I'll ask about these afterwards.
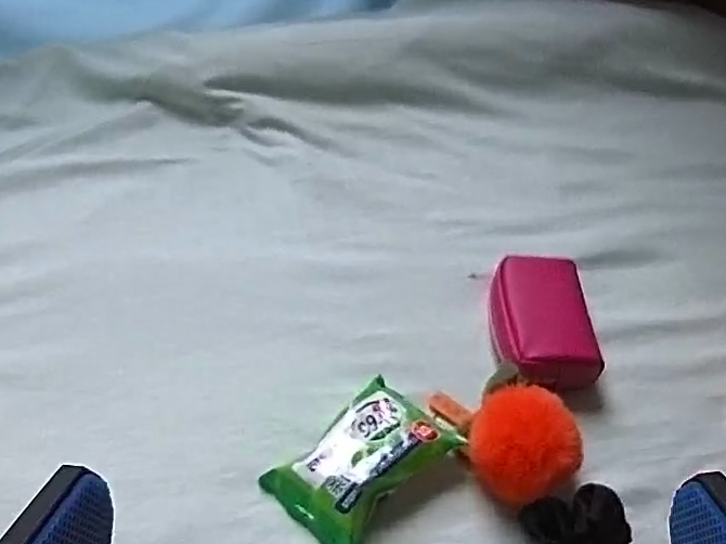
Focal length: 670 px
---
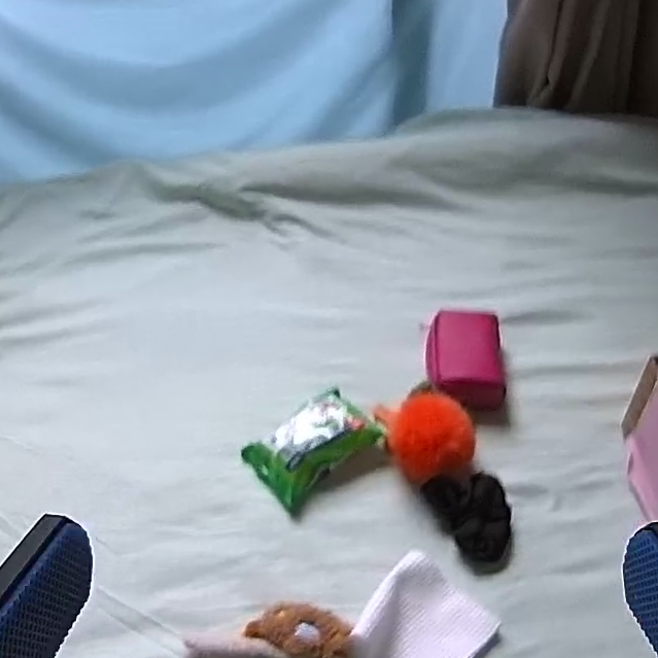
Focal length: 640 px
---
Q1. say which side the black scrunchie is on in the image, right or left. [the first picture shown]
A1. Right

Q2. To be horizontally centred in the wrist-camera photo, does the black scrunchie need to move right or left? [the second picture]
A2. Left

